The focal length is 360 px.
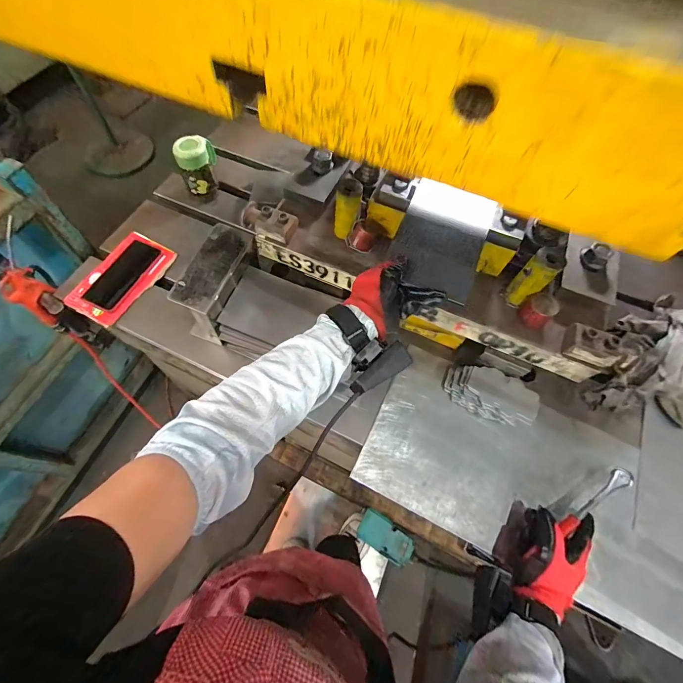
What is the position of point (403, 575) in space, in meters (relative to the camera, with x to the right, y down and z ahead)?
(0.203, 0.780, 1.249)

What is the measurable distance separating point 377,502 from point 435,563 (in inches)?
11.53

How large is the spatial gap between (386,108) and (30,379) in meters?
1.247

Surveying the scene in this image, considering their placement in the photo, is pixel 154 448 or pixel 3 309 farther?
pixel 3 309

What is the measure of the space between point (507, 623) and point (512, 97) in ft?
1.717

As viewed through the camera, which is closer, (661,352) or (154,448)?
(154,448)

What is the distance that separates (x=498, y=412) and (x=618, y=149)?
47.4 centimetres

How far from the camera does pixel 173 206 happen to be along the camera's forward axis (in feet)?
2.753

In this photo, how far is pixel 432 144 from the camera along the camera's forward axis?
8.36 inches

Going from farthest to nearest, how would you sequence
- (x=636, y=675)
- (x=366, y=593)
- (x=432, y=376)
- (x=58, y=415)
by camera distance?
(x=636, y=675) → (x=58, y=415) → (x=366, y=593) → (x=432, y=376)

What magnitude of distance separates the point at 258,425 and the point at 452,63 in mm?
299

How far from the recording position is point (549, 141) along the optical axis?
0.608 feet

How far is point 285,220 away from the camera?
0.561 m

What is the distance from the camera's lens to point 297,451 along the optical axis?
1247mm

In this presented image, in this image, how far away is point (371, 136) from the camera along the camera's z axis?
0.731ft

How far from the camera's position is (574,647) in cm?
143.4

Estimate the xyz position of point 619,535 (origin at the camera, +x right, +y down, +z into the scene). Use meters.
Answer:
(0.418, 0.290, 0.572)

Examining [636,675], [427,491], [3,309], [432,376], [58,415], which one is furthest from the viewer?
[636,675]

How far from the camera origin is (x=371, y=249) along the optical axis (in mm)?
593

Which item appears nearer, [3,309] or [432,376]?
[432,376]

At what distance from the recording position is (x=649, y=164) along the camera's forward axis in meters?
0.178

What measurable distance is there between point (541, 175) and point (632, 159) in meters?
0.039

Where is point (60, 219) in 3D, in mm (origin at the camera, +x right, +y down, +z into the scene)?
(-730, -319, 875)
